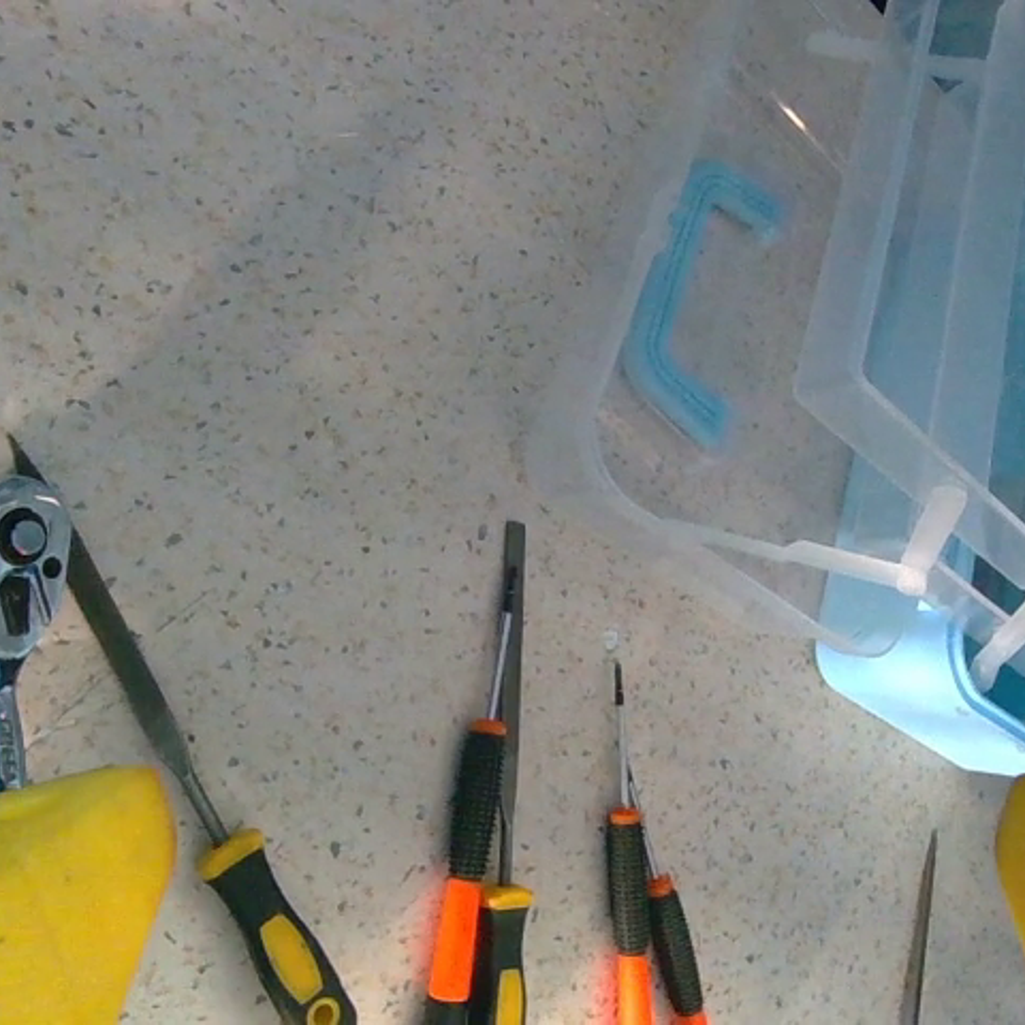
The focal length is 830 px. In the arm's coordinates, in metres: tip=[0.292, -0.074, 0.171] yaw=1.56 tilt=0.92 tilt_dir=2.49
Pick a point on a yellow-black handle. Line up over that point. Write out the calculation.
Yellow-black handle: pixel (293, 966)
Spot straight below the gripper: (211, 743)
Gap right in the image: about 0.021 m
Gap up in the image: about -0.054 m
Image right, in the arm's axes = (cos(yaw), sin(yaw)) = (cos(1.56), sin(1.56)) = (0.011, 1.000)
Image up, in the arm's axes = (-sin(yaw), cos(yaw)) = (-1.000, 0.011)
Move = gap right * image right + gap up * image up = 0.021 * (0.011, 1.000) + (-0.054) * (-1.000, 0.011) = (0.054, 0.020) m
Goal = tip + move = (0.292, -0.074) + (0.054, 0.020) = (0.346, -0.054) m
Length of the move = sqrt(0.054^2 + 0.020^2) = 0.058 m
Already lined up (within 0.02 m)? 0.058 >= 0.02, so no
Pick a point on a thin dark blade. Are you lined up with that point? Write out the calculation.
Thin dark blade: pixel (515, 534)
Spot straight below the gripper: (211, 743)
Gap right in the image: about 0.091 m
Gap up in the image: about 0.067 m
Image right, in the arm's axes = (cos(yaw), sin(yaw)) = (cos(1.56), sin(1.56)) = (0.011, 1.000)
Image up, in the arm's axes = (-sin(yaw), cos(yaw)) = (-1.000, 0.011)
Move = gap right * image right + gap up * image up = 0.091 * (0.011, 1.000) + 0.067 * (-1.000, 0.011) = (-0.066, 0.092) m
Goal = tip + move = (0.292, -0.074) + (-0.066, 0.092) = (0.226, 0.018) m
Length of the move = sqrt((-0.066)^2 + 0.092^2) = 0.113 m
Lined up (within 0.02 m)? 0.113 >= 0.02, so no
